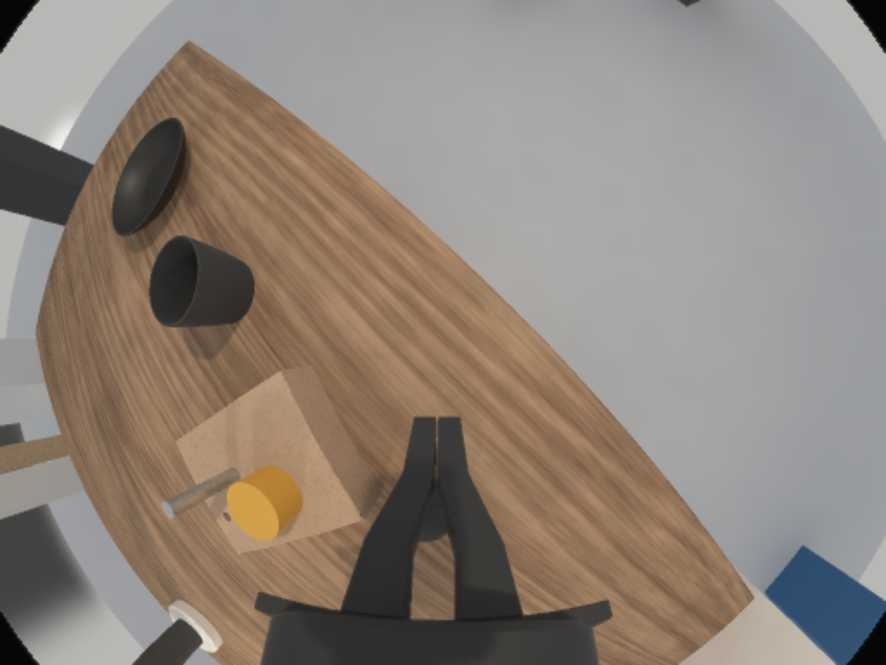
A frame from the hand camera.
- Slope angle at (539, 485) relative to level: 0°
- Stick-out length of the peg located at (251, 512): 0.029 metres
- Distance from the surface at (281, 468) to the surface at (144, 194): 0.343 metres
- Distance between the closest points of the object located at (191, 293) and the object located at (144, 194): 0.091 metres
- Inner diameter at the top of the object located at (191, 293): 0.057 metres
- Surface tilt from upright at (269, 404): 90°
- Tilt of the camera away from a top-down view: 6°
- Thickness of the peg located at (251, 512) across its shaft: 0.038 metres
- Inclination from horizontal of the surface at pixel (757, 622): 90°
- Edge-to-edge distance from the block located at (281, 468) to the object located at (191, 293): 0.057 metres
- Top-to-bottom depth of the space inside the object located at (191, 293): 0.055 metres
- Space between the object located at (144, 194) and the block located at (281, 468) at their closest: 0.196 metres
